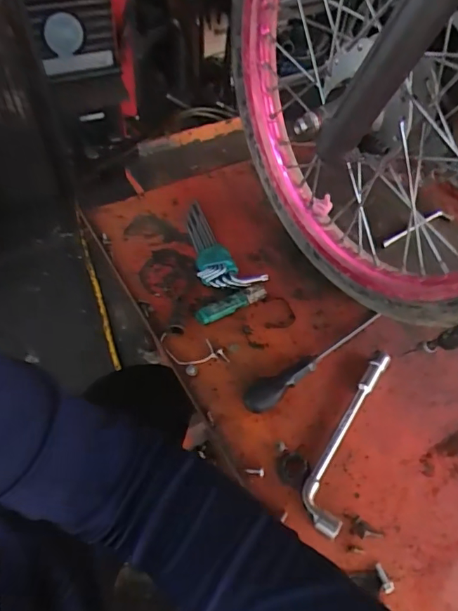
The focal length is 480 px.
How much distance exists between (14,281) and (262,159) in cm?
77.6

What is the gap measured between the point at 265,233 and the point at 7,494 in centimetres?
56.5

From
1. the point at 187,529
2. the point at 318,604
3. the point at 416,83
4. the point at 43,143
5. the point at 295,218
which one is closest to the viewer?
the point at 318,604

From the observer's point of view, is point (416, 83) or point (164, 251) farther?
point (164, 251)

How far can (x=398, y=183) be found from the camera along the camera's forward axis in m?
0.60

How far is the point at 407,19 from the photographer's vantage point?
359 millimetres

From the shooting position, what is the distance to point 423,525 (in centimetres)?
49.4

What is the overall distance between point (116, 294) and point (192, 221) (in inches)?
18.50

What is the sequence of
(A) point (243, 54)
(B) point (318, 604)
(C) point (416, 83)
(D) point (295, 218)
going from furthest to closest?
1. (D) point (295, 218)
2. (A) point (243, 54)
3. (C) point (416, 83)
4. (B) point (318, 604)

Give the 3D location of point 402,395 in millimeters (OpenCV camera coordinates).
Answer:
(213, 110, 592)

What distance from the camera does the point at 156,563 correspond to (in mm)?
327

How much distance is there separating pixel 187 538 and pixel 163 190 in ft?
2.01

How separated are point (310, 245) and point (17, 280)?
82.2cm

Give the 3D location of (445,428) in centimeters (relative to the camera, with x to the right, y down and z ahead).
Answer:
(25.3, 14.3, 56.3)

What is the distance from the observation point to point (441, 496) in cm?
51.4

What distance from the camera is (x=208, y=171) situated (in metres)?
0.84

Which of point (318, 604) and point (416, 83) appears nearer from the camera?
point (318, 604)

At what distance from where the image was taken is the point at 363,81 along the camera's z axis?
0.41 metres

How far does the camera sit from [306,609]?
0.922 ft

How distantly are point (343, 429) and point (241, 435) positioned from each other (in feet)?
0.38

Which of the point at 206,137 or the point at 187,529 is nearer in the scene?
the point at 187,529

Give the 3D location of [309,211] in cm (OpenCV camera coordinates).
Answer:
(11.5, -13.4, 68.8)

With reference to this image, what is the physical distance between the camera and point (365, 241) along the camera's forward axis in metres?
0.66
